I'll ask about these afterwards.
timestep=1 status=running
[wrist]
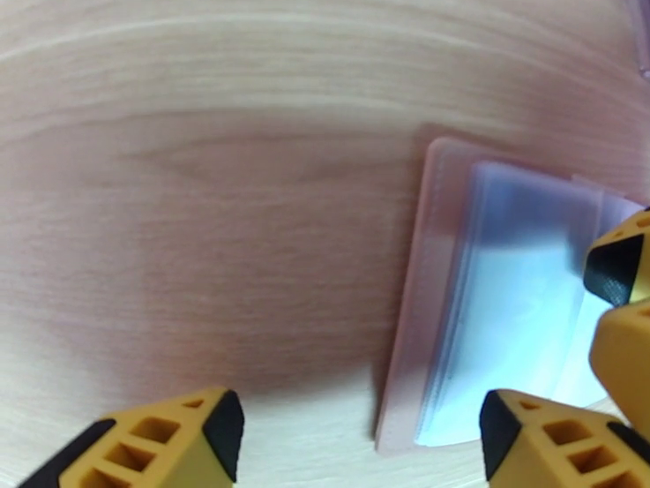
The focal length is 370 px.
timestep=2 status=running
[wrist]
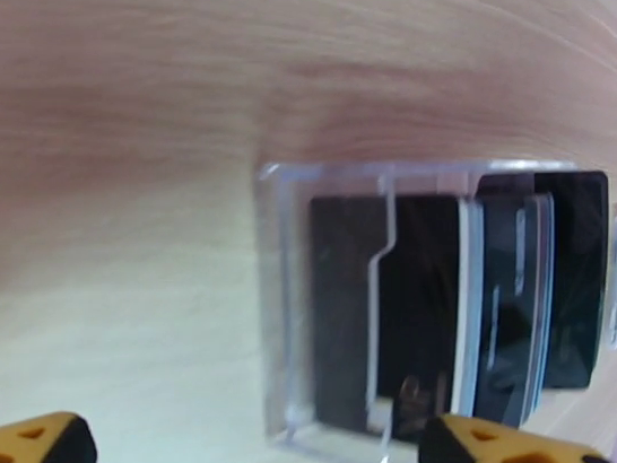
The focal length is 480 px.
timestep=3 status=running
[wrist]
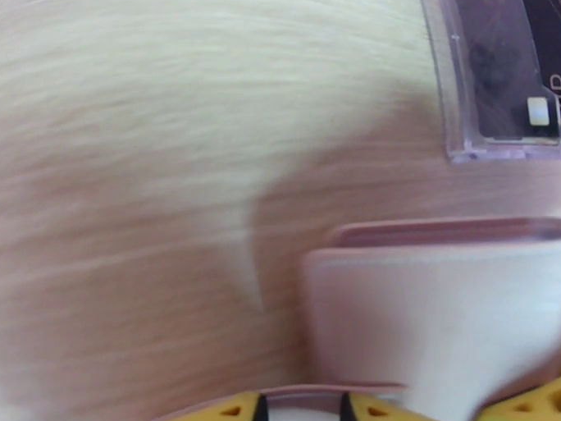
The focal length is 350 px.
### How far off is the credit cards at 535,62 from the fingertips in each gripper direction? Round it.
right by 9 cm, up by 10 cm and forward by 6 cm

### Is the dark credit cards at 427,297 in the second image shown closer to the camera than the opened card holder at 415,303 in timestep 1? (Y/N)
N

